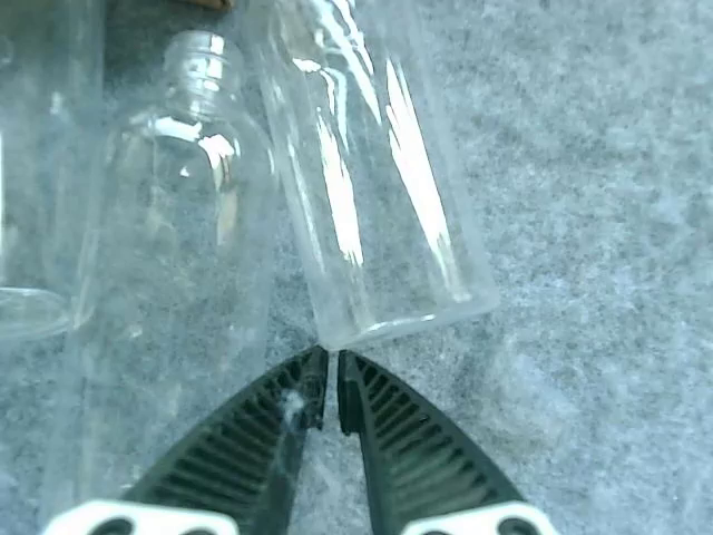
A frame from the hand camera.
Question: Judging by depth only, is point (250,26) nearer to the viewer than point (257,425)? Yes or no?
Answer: no

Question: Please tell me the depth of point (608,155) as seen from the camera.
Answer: 5.7 inches

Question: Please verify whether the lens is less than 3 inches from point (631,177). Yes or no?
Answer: no

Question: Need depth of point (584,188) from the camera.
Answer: 5.7 inches

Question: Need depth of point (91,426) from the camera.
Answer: 5.1 inches

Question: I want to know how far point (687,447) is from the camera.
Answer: 5.3 inches

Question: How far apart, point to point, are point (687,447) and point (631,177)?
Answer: 3.0 inches

